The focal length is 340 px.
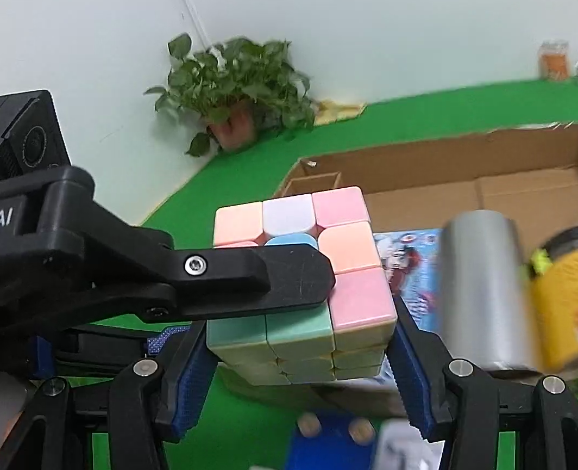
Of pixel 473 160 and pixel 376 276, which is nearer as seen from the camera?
pixel 376 276

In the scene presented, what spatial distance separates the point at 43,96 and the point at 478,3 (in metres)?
0.94

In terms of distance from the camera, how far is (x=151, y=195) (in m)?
0.88

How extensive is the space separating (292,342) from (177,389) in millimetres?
35

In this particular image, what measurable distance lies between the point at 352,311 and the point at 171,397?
0.175 ft

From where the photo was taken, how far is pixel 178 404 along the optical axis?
0.07 meters

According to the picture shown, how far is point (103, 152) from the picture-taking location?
735 millimetres

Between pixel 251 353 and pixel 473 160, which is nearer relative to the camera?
pixel 251 353

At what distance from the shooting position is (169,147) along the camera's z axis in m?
0.91

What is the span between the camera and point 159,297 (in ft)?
0.23

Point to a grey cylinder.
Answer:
[482, 288]

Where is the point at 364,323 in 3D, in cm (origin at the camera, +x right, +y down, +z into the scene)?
(2.0, 2.5, 8.8)

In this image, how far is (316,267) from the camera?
0.297 feet

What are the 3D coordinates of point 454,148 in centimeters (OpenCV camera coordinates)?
(23.8, -12.2, 42.6)

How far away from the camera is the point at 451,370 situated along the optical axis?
72 millimetres

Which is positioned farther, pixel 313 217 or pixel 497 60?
pixel 497 60

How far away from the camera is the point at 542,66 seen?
0.62m

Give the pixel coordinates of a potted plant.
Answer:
(238, 98)
